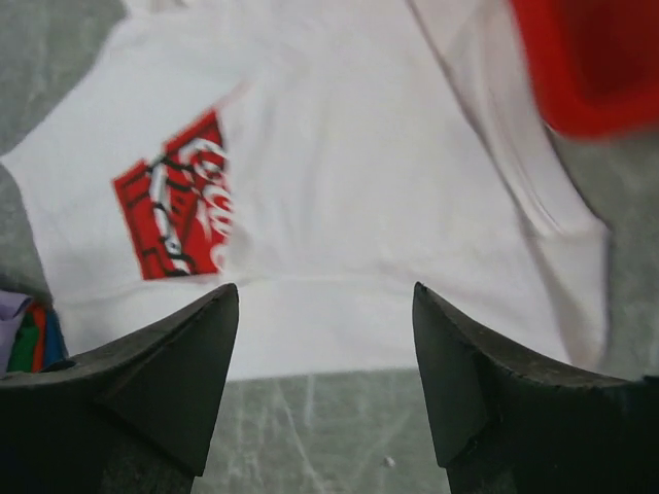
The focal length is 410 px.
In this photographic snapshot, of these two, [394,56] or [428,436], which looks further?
[428,436]

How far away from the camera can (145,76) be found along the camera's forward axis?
39.2 centimetres

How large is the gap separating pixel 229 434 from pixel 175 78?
1.166 ft

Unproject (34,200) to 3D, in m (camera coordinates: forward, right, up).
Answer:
(0.546, -0.414, 0.061)

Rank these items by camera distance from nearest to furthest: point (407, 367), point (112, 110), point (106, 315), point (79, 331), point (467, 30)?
point (467, 30) < point (407, 367) < point (112, 110) < point (106, 315) < point (79, 331)

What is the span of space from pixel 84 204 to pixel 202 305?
1.494 feet

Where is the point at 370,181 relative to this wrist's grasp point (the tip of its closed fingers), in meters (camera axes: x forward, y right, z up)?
(0.139, 0.028, 0.064)

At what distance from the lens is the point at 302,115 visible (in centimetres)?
30.8

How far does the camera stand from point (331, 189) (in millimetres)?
306

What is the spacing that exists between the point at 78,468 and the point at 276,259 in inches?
11.12

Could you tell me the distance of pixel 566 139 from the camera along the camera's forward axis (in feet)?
0.732

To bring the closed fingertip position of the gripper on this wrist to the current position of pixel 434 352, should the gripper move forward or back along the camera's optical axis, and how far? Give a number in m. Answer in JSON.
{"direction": "back", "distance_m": 0.037}

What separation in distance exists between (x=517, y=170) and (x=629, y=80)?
67 mm

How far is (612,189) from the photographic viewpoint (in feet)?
0.711

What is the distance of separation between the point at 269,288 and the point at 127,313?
0.228 m

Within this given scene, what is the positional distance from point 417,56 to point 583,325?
0.193 m

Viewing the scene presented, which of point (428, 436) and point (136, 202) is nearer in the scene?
point (428, 436)

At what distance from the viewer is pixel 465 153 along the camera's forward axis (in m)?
0.252

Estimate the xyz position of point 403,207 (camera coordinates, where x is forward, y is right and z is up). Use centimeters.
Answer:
(27.9, 4.5, 2.6)

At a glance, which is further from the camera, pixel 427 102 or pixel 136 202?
pixel 136 202

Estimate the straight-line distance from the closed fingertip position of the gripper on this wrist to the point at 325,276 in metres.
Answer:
0.172

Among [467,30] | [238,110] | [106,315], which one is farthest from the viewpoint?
[106,315]

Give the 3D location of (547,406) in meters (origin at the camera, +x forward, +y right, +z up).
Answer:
(0.052, 0.027, -0.021)

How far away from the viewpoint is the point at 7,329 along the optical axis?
526 mm

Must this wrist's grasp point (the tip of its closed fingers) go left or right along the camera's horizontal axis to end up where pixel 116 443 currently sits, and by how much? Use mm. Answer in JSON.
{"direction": "left", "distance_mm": 33}

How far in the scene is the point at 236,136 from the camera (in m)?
0.345

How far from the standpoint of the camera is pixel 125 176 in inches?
17.08
